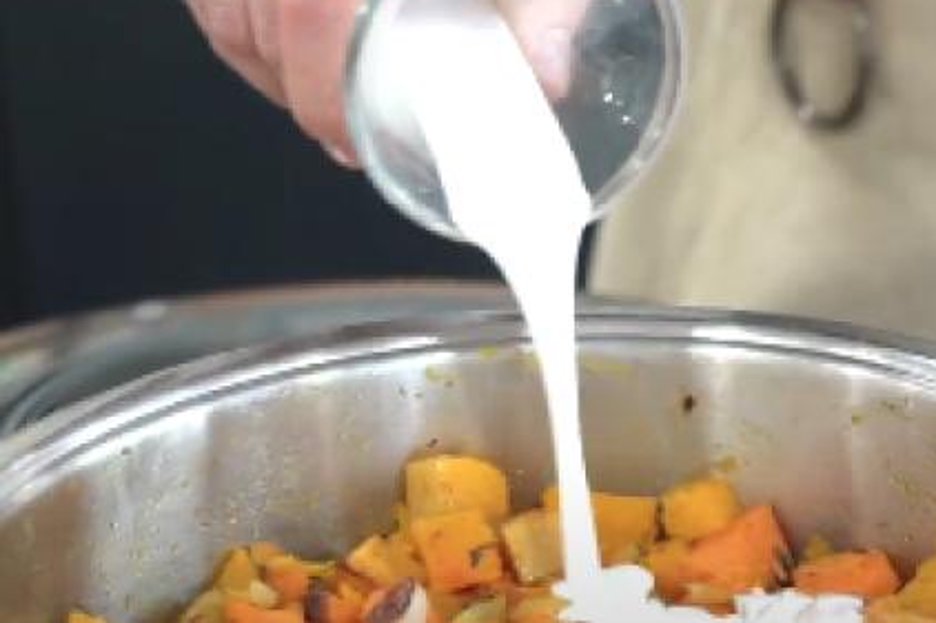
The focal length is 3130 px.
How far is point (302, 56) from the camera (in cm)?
64.2
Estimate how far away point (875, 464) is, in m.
0.648
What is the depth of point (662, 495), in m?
0.669
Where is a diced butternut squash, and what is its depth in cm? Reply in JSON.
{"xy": [617, 524], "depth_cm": 65.6}
